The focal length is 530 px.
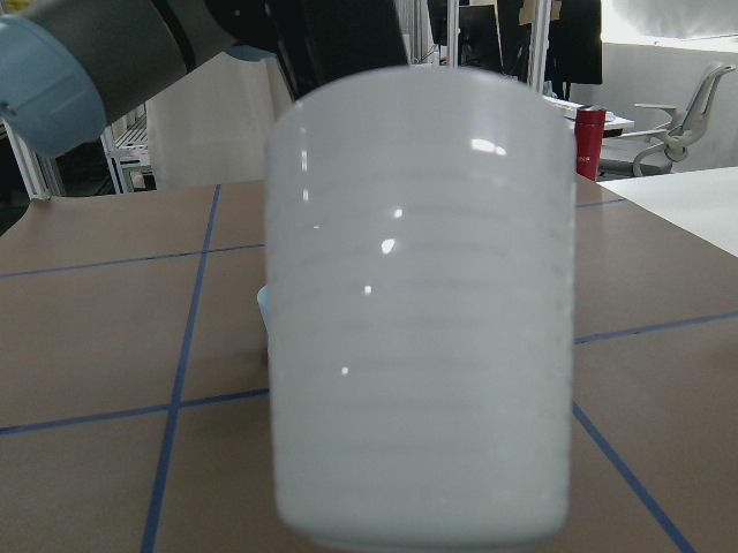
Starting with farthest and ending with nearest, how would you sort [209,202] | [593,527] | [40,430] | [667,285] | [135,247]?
[209,202]
[135,247]
[667,285]
[40,430]
[593,527]

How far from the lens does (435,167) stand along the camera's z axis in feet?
0.465

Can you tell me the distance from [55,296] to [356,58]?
0.741 metres

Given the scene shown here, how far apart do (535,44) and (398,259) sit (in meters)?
1.271

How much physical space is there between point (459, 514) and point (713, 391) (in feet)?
1.727

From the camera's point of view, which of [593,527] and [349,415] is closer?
[349,415]

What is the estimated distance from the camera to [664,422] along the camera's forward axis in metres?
0.505

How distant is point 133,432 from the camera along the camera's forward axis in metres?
0.531

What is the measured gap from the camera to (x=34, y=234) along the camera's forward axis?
1.037 metres

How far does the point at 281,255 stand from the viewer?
15.9cm

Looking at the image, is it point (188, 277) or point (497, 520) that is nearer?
point (497, 520)

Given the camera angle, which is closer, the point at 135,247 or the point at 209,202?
the point at 135,247

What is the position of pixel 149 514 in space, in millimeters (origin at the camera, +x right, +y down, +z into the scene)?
(-184, 200, 443)

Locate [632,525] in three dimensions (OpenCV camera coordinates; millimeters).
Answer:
(202, 194, 410)

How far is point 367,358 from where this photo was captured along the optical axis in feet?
0.452

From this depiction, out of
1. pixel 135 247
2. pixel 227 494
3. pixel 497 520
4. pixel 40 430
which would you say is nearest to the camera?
pixel 497 520

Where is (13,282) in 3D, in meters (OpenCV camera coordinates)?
(-0.570, 0.013, 0.849)

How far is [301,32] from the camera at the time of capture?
24.1cm

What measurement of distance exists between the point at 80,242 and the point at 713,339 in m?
1.016

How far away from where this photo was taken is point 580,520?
1.368 feet

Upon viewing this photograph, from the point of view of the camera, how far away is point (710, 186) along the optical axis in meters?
1.372

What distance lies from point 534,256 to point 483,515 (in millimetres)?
69

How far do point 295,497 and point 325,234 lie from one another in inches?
2.87
